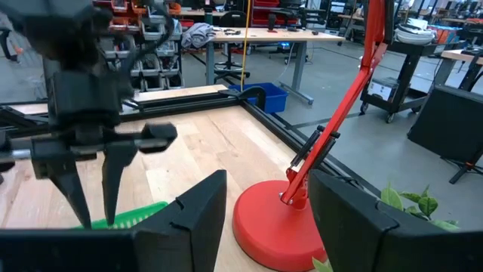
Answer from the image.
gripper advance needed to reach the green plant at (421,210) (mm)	78
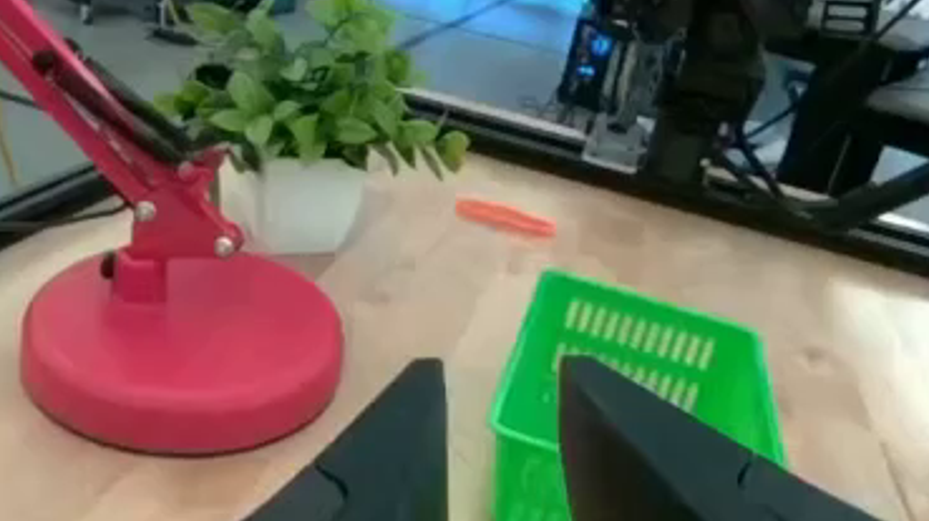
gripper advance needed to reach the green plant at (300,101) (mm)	340
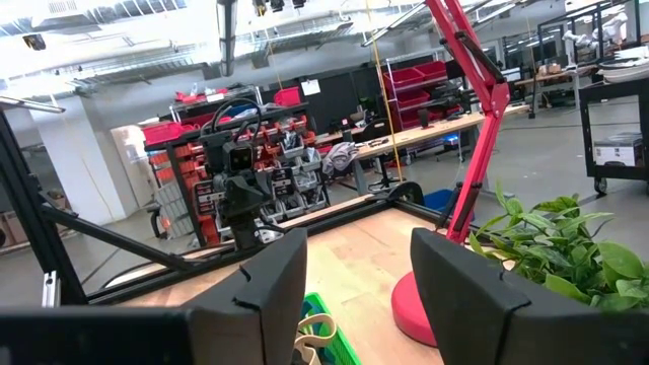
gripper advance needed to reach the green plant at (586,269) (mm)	80
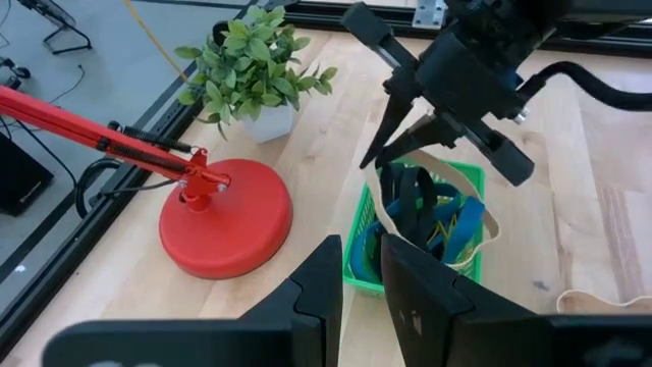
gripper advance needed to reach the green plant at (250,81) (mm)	284
